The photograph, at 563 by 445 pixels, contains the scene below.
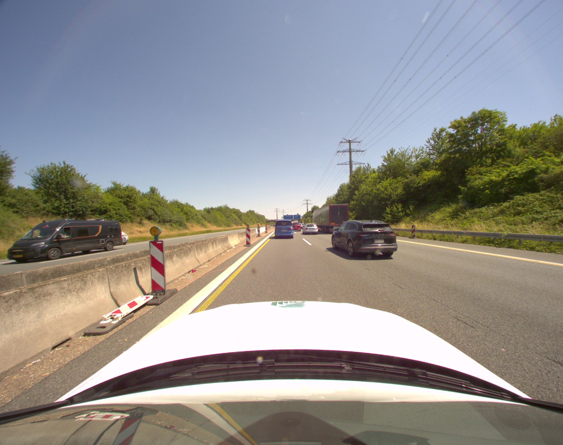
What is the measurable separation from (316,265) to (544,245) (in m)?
11.9

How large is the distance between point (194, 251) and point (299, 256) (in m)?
4.31

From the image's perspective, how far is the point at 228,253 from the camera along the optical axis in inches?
424

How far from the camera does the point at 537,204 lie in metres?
13.9

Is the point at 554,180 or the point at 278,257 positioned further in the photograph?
the point at 554,180

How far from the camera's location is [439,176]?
26.8m

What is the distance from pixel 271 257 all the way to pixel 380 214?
28.6m

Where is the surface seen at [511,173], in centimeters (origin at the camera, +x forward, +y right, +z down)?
(1759, 1891, -395)

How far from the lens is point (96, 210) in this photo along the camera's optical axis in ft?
107

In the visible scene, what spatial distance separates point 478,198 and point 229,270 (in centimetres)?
2310

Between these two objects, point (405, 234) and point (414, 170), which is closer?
point (405, 234)

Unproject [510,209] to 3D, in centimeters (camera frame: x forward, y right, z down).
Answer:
(1527, 1629, -86)

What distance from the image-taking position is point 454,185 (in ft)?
88.6

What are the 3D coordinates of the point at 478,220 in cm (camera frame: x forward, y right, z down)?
(1692, 1550, -7)

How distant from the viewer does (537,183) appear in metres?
15.8

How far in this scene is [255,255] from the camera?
33.2 feet

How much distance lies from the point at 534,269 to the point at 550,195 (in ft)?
42.1

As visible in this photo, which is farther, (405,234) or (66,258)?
(405,234)

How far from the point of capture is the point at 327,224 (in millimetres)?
29022

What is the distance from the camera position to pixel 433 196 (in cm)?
2801

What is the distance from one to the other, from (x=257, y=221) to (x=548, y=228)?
72.8 feet

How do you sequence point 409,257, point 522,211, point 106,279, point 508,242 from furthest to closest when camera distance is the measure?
point 522,211
point 508,242
point 409,257
point 106,279

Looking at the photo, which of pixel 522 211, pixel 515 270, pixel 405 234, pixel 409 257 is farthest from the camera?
pixel 405 234
